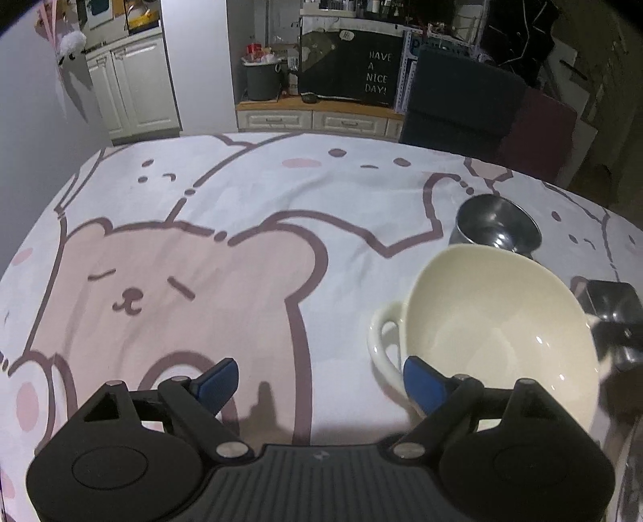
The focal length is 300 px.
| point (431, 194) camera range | 33 centimetres |
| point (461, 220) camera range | 26 centimetres |
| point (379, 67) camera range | 142 centimetres |
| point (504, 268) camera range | 22 centimetres |
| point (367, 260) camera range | 27 centimetres |
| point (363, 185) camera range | 34 centimetres |
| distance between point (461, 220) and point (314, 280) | 15 centimetres |
